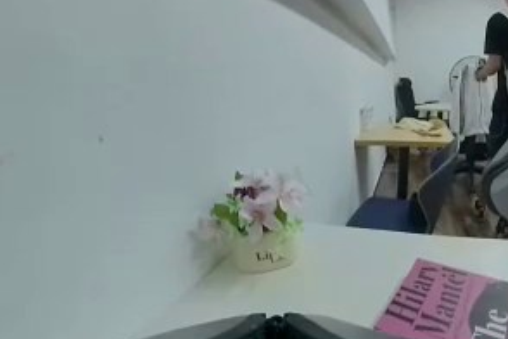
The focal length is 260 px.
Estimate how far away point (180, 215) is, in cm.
43.2
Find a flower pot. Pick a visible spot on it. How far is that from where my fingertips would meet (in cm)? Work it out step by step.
Where the fingertips would meet: pixel (292, 308), depth ≈ 11.0 cm
Flower pot: pixel (273, 249), depth ≈ 45.0 cm
Ahead = object depth - fingertip depth = 45.0 - 11.0 = 34.0 cm
Right of the fingertips ≈ -1.0 cm
Down from the fingertips ≈ 5.5 cm
Straight-line distance = sqrt(ahead^2 + right^2 + down^2) = sqrt(34.0^2 + (-1.0)^2 + 5.5^2) = 34.5 cm
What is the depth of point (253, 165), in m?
0.634
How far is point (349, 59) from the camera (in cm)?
159.6
